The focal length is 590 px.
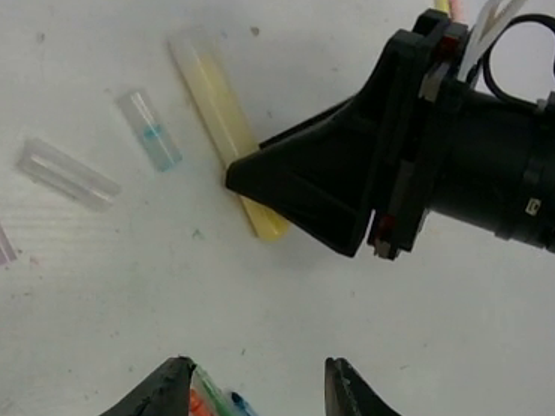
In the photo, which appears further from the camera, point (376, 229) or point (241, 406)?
point (241, 406)

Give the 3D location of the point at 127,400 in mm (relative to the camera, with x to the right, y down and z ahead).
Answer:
(-28, 36, 108)

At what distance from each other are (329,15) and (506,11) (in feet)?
0.631

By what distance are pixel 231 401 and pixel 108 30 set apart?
19.2 centimetres

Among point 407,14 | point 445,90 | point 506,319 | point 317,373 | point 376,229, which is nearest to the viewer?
point 445,90

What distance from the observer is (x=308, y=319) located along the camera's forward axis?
35.2 centimetres

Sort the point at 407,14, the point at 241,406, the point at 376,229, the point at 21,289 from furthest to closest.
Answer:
the point at 407,14 > the point at 241,406 > the point at 376,229 > the point at 21,289

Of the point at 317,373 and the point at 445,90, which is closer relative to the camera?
the point at 445,90

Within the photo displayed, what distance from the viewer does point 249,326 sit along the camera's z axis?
0.319 m

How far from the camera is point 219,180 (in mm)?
315

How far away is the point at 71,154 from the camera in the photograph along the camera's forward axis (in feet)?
0.849

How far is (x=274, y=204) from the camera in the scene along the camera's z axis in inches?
11.40

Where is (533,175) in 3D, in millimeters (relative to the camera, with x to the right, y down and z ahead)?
(102, -13, 230)

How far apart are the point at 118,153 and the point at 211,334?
0.333ft

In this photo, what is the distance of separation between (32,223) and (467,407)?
1.281 feet

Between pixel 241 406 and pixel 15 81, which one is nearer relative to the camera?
pixel 15 81

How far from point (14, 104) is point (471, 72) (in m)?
0.184

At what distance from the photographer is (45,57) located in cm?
25.6

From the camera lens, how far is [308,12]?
381mm

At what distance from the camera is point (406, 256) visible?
433 mm

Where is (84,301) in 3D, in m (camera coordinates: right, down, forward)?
(-0.084, 0.041, 0.255)

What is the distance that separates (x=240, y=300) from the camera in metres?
0.317

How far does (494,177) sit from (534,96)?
17.62 inches
